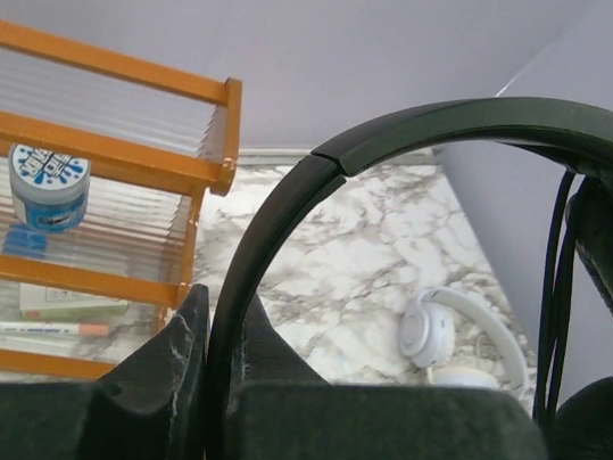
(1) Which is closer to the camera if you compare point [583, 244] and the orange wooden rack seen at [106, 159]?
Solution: point [583, 244]
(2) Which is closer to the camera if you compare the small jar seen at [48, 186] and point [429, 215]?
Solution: the small jar seen at [48, 186]
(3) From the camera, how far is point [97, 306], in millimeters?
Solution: 507mm
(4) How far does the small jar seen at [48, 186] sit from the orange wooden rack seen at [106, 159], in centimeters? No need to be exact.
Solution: 8cm
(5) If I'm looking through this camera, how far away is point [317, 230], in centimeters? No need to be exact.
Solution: 76cm
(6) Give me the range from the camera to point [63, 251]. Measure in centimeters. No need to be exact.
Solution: 53cm
